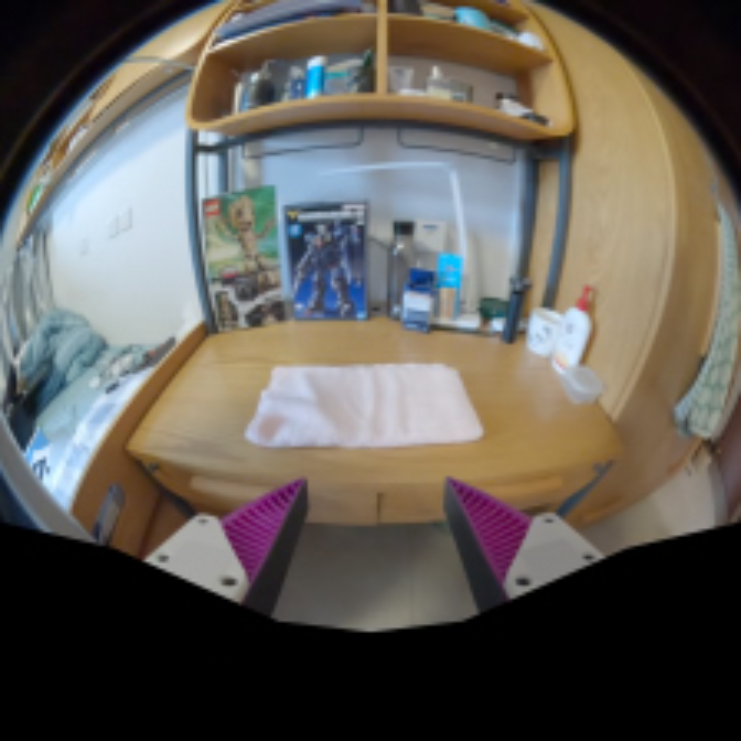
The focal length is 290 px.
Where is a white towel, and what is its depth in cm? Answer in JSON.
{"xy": [368, 405], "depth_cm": 46.4}
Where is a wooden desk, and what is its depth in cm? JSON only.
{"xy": [200, 438], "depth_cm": 40.5}
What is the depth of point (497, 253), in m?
0.778
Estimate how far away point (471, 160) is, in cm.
62.1
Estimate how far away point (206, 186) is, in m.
0.645
